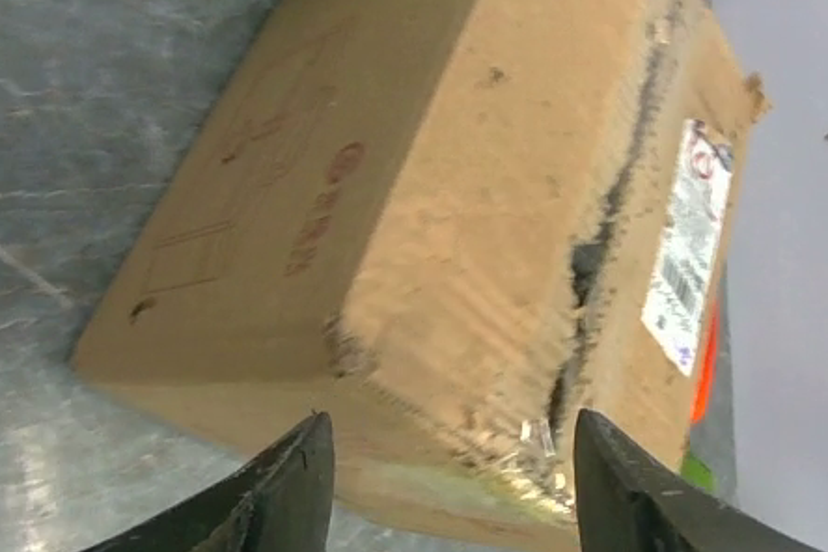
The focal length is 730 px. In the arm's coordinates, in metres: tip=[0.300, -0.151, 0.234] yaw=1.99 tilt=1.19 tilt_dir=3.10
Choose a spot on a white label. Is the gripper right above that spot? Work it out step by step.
White label: pixel (672, 310)
Where the gripper would land: (53, 431)
Error right in the picture ≈ 0.176 m
Error up in the picture ≈ 0.050 m
Picture right, in the arm's axes = (cos(yaw), sin(yaw)) = (cos(1.99), sin(1.99)) = (-0.407, 0.913)
Picture up, in the arm's axes = (-sin(yaw), cos(yaw)) = (-0.913, -0.407)
Move = error right × picture right + error up × picture up = 0.176 × (-0.407, 0.913) + 0.050 × (-0.913, -0.407) = (-0.117, 0.140) m
Target = tip + move = (0.300, -0.151) + (-0.117, 0.140) = (0.183, -0.011) m
Distance to move = √((-0.117)² + 0.140²) = 0.182 m
Lined up (within 0.02 m)? 0.182 ≥ 0.02, so no
